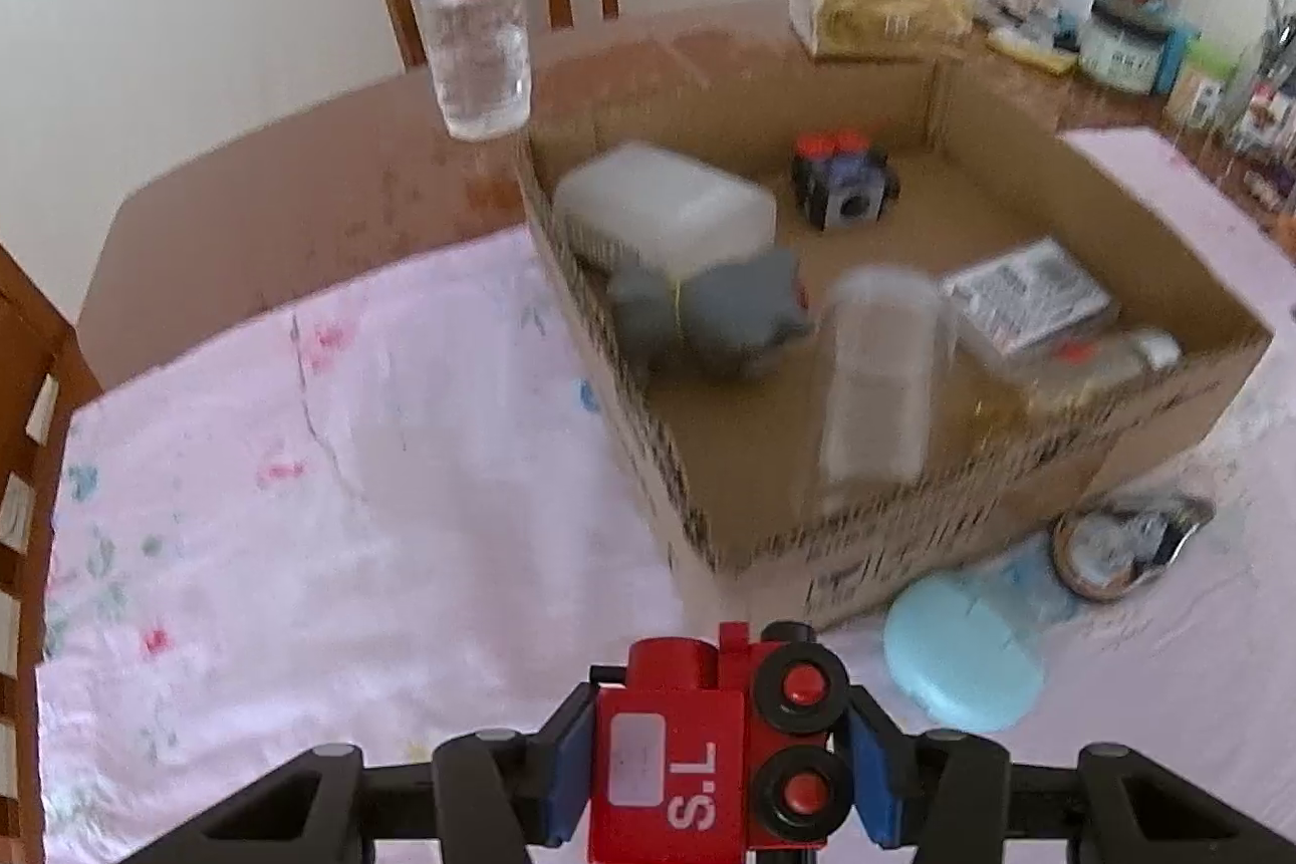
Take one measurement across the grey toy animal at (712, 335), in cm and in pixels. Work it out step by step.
Real size ≈ 4.0 cm
Opposite edges: (705, 270), (717, 376)
Size in pixels = √((717 - 705)² + (376 - 270)²) = 107 px
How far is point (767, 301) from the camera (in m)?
0.25
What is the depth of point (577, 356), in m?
0.32
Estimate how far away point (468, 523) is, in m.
0.27
